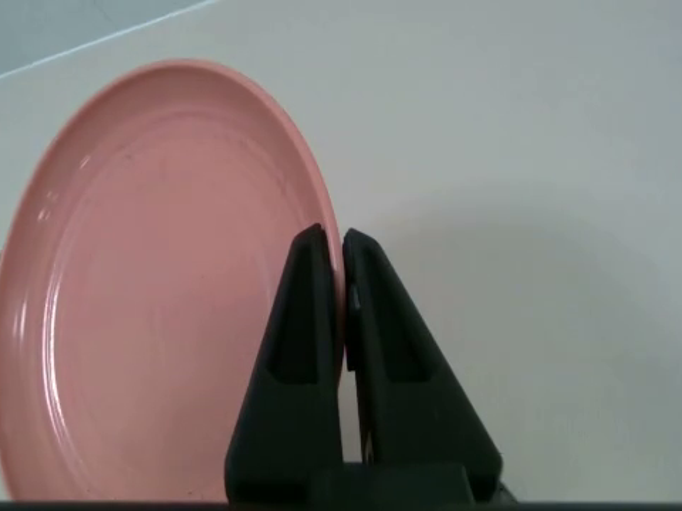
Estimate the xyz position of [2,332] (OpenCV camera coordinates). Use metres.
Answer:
(-0.139, 0.032, 0.178)

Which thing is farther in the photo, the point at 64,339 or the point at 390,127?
the point at 390,127

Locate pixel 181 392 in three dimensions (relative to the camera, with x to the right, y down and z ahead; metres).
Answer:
(-0.055, 0.047, 0.154)

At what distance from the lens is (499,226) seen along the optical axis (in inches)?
10.34

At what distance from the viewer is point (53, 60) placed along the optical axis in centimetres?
69.5

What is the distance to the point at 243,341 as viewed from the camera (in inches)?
5.75

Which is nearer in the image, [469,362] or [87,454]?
[87,454]

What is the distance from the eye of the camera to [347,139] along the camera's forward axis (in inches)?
13.50

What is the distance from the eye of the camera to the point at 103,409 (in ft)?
0.548

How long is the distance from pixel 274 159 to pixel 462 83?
0.233 m

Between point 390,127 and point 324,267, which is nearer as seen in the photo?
point 324,267

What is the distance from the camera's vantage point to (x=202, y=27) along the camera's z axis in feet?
1.767

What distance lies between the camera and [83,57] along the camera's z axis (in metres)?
0.649

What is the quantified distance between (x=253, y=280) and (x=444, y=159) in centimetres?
19.3

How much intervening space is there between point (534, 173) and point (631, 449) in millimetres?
147

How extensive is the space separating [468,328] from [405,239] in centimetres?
6.7

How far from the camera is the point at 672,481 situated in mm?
182

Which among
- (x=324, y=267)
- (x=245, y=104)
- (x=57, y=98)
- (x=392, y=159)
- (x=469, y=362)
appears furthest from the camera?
(x=57, y=98)

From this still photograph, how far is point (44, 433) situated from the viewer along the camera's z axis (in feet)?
0.560

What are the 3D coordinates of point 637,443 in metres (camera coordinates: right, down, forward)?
(0.115, 0.074, 0.191)

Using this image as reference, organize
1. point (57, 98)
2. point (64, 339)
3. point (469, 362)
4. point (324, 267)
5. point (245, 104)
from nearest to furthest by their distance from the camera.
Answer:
point (324, 267)
point (245, 104)
point (64, 339)
point (469, 362)
point (57, 98)

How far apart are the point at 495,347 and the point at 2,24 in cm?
84.3

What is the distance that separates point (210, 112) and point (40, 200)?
0.084m
